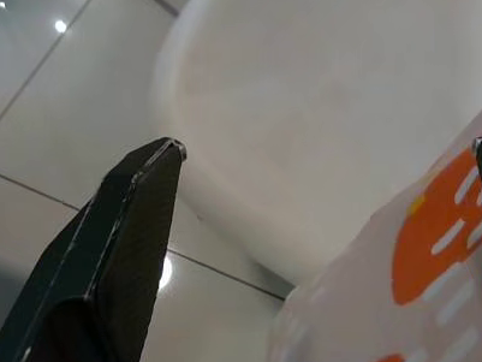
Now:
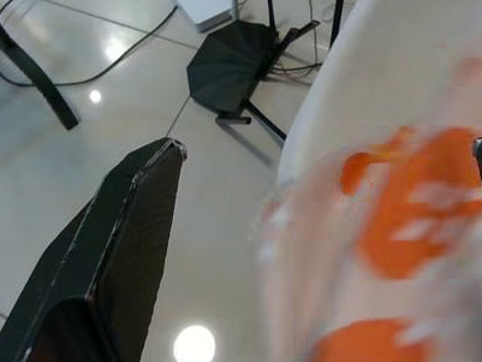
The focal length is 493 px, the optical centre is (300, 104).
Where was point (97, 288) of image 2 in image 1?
on the gripper
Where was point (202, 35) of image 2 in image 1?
out of view
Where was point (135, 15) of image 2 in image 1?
out of view
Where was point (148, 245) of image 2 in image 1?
on the gripper
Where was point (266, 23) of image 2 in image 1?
out of view
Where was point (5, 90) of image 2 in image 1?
out of view
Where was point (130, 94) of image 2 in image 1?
out of view
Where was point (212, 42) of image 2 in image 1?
out of view
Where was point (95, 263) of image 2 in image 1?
on the gripper
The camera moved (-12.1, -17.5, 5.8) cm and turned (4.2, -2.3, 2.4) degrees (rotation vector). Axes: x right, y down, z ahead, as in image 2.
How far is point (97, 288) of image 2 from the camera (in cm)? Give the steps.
In image 1: it moves with the camera, so can't triangulate
Depth by eye ≈ 6.8 cm
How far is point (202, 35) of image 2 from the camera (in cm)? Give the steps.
In image 1: out of view, so can't triangulate
Depth by eye ≈ 101.2 cm
